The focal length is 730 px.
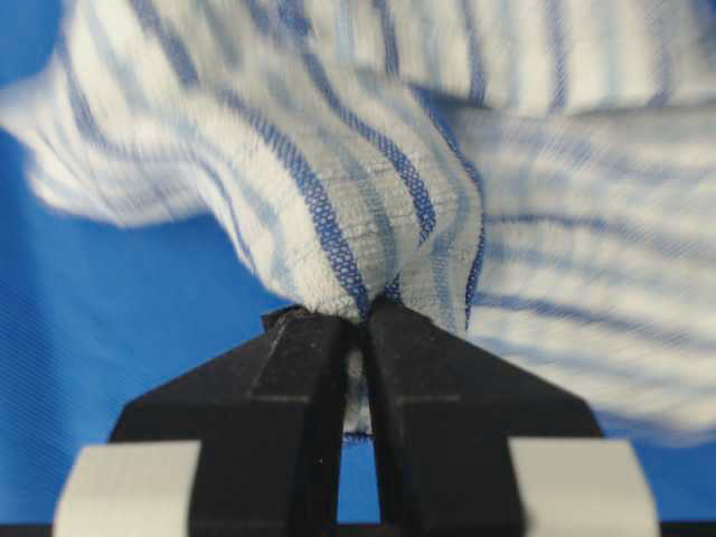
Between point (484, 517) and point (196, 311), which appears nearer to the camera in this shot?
point (484, 517)

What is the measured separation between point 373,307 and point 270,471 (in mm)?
54

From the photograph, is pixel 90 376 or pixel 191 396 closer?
pixel 191 396

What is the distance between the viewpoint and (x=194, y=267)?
237 millimetres

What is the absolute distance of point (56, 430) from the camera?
0.24 m

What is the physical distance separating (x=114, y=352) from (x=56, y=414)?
2.8 centimetres

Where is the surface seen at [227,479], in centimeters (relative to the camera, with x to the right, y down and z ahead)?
(-1.3, 2.1, 7.6)

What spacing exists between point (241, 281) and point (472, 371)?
149mm

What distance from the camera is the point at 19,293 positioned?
239 millimetres

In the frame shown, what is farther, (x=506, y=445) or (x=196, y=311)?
(x=196, y=311)

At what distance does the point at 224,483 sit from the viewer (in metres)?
0.08

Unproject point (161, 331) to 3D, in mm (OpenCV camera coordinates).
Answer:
(-63, 17, 238)

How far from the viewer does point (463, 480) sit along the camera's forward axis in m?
0.08

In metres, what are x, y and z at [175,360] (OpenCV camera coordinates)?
(-0.058, 0.027, 0.238)

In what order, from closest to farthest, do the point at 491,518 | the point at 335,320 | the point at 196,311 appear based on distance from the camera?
the point at 491,518
the point at 335,320
the point at 196,311

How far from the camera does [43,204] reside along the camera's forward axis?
23.9 centimetres

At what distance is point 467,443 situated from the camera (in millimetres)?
79

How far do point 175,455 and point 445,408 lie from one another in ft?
0.10

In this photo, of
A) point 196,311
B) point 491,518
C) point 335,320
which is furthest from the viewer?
point 196,311

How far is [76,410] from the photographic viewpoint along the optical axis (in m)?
0.24

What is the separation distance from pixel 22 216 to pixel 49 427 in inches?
2.76

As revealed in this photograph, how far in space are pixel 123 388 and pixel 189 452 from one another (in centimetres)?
17.2

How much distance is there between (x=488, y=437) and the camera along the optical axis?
7.9 cm
